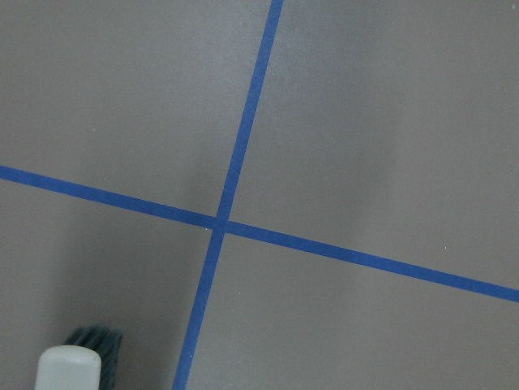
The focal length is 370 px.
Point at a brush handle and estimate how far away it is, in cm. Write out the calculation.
Location: (67, 367)
Edge pixels: (38, 367), (100, 367)
Size in the image = 100 − 38 = 62 px
Real size ≈ 3.6 cm
Depth = focal length × real size / size in the image = 370 × 3.6 / 62 = 21.5 cm
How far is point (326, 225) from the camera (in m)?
0.311
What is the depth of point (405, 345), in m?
0.307
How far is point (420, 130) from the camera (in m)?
0.326
